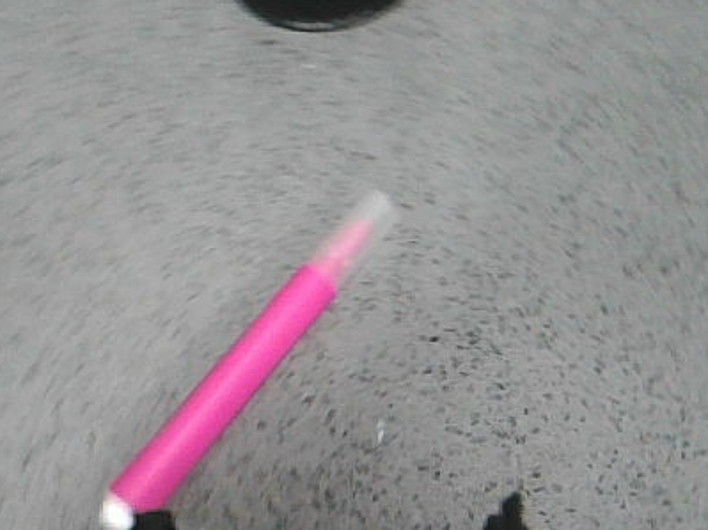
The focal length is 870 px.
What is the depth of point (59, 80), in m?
0.34
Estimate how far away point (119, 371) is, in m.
0.28
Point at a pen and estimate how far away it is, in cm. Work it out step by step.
Pixel: (165, 459)
Endpoints: (230, 350), (265, 380)
Size in pixels = sqrt((265 - 230)^2 + (380 - 350)^2) = 46 px
Actual size ≈ 1.4 cm
Depth = focal length * actual size / size in pixels = 870 * 1.4 / 46 = 26.5 cm
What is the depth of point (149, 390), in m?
0.28
